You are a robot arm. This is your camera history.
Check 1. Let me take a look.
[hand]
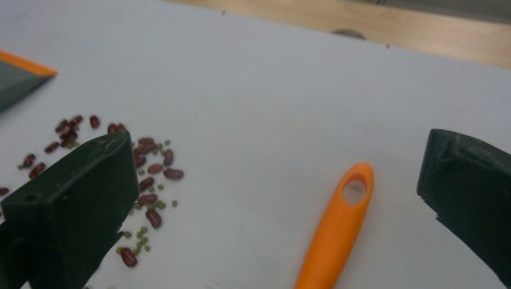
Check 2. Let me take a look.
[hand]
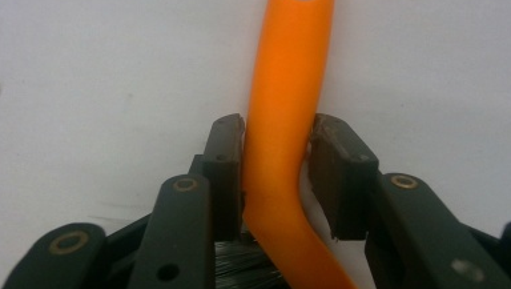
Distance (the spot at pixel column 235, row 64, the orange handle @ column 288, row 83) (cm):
2.9
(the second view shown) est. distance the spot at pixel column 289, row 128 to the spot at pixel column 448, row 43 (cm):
7.8
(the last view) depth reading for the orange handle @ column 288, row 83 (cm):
9.7
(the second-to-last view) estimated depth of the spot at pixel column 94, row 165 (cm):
6.6
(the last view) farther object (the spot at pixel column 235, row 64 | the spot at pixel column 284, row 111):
spot at pixel column 235, row 64
